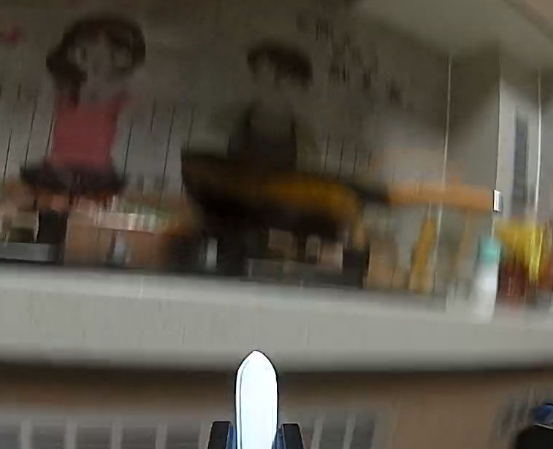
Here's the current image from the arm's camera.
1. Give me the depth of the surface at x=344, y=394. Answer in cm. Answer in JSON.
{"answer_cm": 40.0}
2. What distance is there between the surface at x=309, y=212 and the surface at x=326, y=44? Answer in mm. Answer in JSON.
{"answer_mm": 609}
